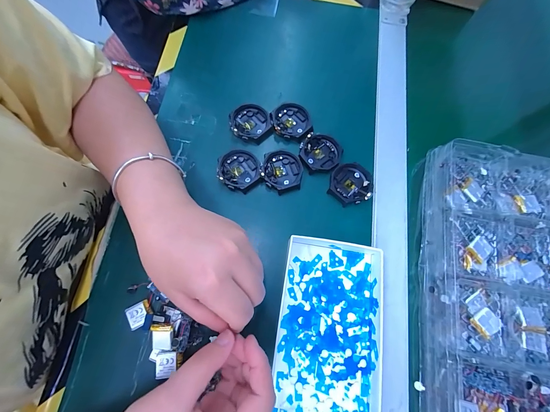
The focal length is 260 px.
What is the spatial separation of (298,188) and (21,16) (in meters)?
0.276

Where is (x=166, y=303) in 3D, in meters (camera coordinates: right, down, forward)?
(-0.109, 0.098, 0.263)

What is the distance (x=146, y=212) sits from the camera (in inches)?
8.15

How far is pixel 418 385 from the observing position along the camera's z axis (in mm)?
252

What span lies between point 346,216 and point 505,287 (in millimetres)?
168

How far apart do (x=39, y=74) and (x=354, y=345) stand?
368 millimetres

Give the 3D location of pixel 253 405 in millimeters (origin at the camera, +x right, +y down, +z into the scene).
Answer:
(-14, 129, 169)

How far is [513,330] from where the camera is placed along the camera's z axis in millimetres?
251

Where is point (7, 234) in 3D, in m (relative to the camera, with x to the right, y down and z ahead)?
(-0.189, 0.020, 0.184)

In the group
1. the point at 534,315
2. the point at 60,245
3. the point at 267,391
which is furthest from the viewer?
the point at 534,315

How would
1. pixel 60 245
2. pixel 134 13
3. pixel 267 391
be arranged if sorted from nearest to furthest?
pixel 267 391 < pixel 60 245 < pixel 134 13

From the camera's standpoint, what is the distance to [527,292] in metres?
0.260

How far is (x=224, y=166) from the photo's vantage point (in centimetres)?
31.5

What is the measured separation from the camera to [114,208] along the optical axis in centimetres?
29.4

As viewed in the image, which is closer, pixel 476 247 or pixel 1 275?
pixel 1 275

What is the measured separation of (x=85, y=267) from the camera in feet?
0.893

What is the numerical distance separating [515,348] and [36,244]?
431 mm

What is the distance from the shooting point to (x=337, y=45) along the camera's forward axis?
1.684ft

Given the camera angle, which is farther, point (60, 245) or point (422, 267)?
point (422, 267)

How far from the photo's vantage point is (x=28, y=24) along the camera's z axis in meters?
0.197

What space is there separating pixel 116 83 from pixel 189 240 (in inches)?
8.16

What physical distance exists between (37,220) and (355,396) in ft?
1.023

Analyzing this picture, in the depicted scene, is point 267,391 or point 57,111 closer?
point 267,391
